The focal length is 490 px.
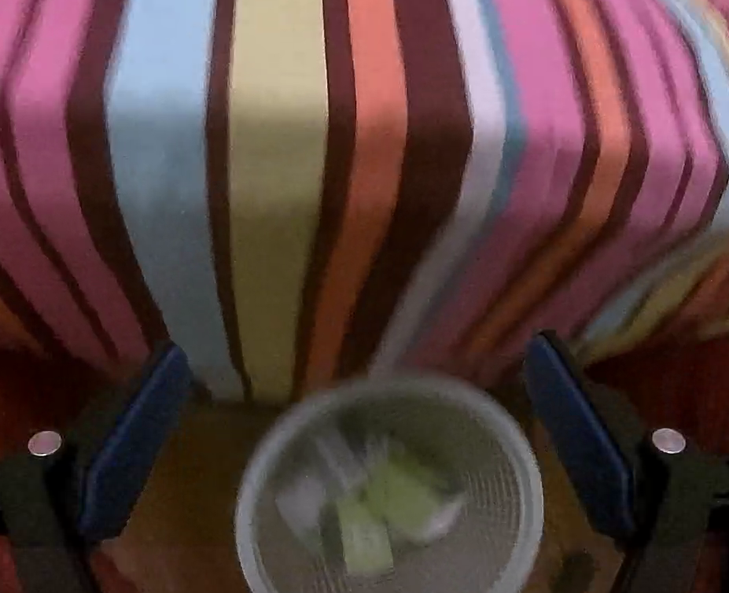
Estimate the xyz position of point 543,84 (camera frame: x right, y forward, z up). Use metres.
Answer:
(0.067, 0.157, 0.076)

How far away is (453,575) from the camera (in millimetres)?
405

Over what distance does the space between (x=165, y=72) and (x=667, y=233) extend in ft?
0.751

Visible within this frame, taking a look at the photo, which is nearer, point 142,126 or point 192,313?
point 142,126

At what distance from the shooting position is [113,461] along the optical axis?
0.241ft

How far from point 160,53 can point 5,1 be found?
0.235ft

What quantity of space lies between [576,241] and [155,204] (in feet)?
0.561

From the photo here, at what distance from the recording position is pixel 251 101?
0.431ft

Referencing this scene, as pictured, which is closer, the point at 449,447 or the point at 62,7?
the point at 62,7

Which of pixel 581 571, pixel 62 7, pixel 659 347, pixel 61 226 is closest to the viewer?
pixel 62 7

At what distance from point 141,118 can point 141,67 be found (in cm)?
1.6

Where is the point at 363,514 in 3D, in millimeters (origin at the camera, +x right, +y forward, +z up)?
(0, 467, -228)

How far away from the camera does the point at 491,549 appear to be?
39.5 cm

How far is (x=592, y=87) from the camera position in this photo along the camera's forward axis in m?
0.163

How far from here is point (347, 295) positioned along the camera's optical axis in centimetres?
21.9

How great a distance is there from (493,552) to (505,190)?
0.362m

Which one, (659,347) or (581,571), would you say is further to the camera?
(581,571)

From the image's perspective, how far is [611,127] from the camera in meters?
0.163

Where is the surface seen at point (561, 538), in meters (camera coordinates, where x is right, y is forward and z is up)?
(0.278, 0.594, -0.357)

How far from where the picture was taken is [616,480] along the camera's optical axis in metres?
0.069

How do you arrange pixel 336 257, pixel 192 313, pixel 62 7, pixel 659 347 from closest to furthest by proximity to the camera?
pixel 62 7 < pixel 336 257 < pixel 192 313 < pixel 659 347

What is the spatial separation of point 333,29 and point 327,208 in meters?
0.060

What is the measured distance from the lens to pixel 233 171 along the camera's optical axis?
14.4cm
